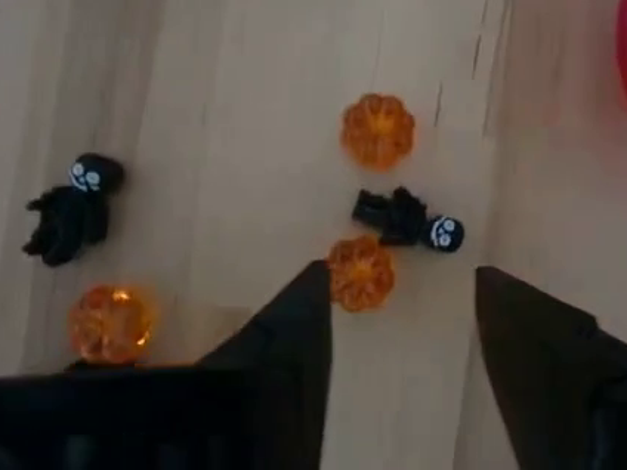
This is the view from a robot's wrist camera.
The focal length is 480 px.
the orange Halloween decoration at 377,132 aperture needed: 22 mm.
